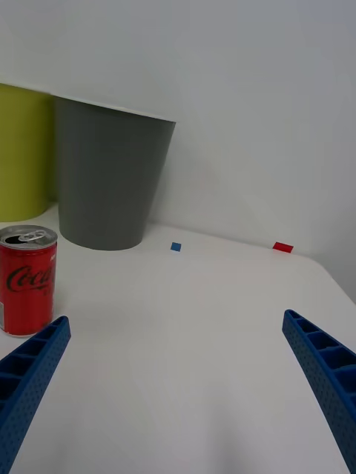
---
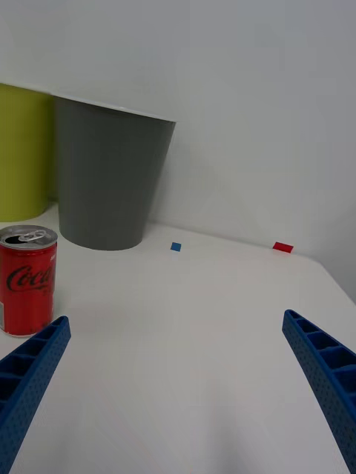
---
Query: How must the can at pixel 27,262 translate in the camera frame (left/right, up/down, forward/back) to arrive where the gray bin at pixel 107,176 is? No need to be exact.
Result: 1 inch to the right; 5 inches up; 7 inches forward
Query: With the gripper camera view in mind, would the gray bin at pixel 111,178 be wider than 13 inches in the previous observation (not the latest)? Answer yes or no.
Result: no
